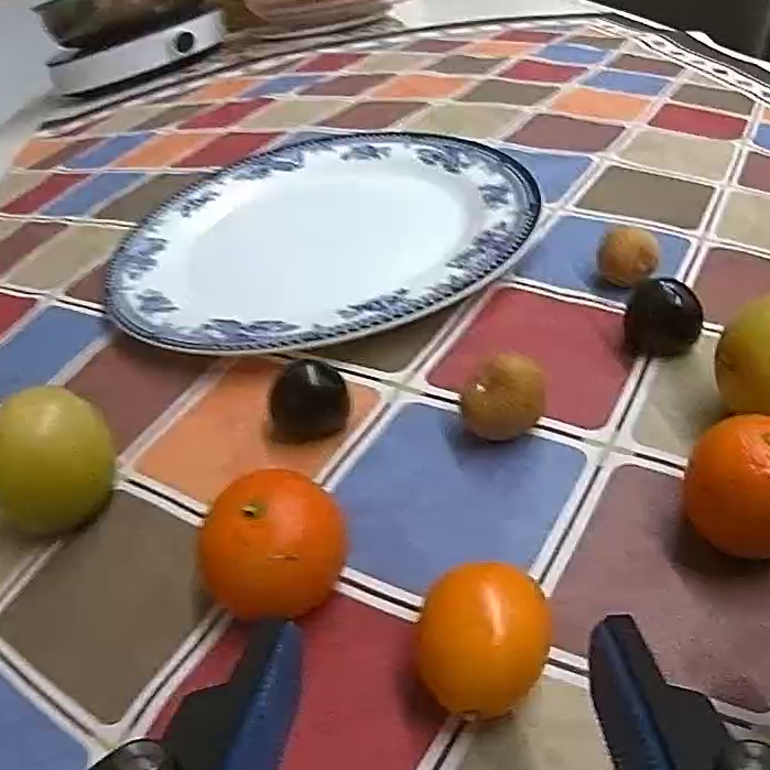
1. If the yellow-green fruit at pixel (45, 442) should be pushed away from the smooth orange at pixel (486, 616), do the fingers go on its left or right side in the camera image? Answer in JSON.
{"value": "right"}
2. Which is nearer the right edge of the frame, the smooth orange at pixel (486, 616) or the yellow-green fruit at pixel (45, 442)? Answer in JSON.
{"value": "the smooth orange"}
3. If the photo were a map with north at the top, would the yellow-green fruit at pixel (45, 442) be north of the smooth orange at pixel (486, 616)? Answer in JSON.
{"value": "yes"}
